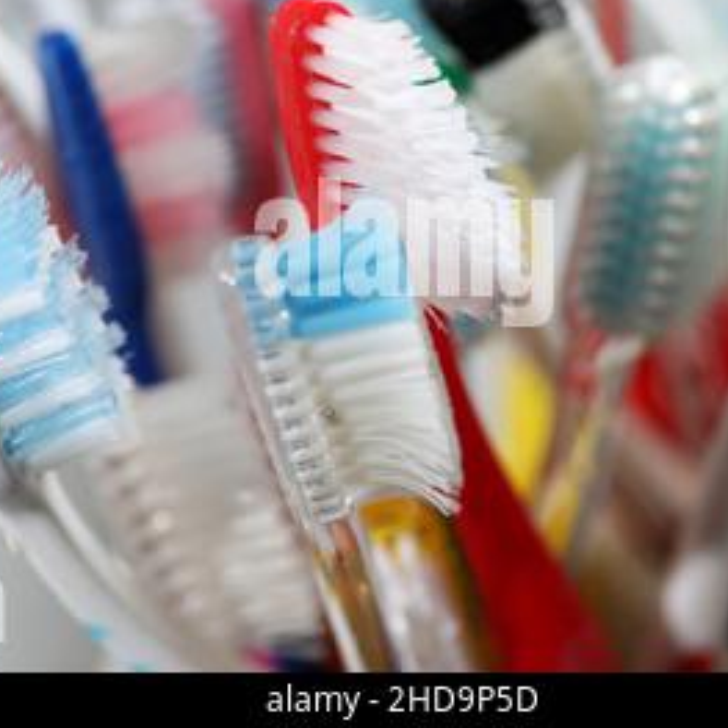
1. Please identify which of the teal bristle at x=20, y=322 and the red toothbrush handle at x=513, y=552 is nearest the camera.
Between the red toothbrush handle at x=513, y=552 and the teal bristle at x=20, y=322, the nearer to the camera turns out to be the teal bristle.
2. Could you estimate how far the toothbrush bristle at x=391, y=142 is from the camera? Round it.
The z-distance from the camera to the toothbrush bristle at x=391, y=142 is 24 centimeters.
